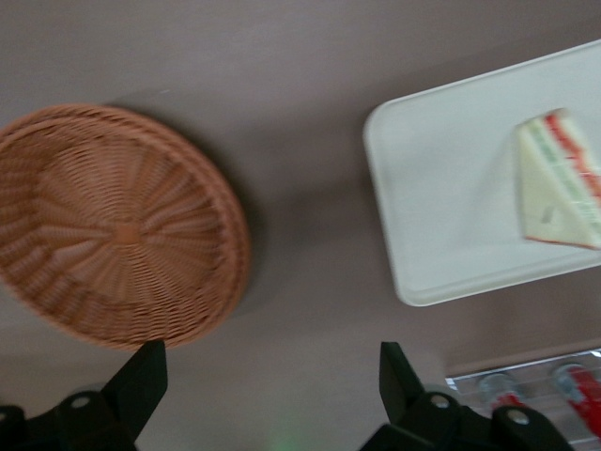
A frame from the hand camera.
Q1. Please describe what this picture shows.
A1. The picture shows a greyish surface seen from above, with a round woven basket, a white tray holding a wedge-shaped item that resembles a sandwich, a clear container with red and silver objects, and two black gripper fingers at the lower edge.

Q2. How far from the camera would you say point 420,95 is? Roughly is fine.
A2. 15 inches

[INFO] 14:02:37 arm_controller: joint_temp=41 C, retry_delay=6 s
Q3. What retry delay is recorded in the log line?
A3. The recorded retry delay is 6 s.

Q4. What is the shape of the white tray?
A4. Rectangular with rounded corners.

Q5. How far into the scene is the tray near 423,188, counting from the camera? Roughly is fine.
A5. 17 inches

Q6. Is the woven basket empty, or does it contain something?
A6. The woven basket is empty.

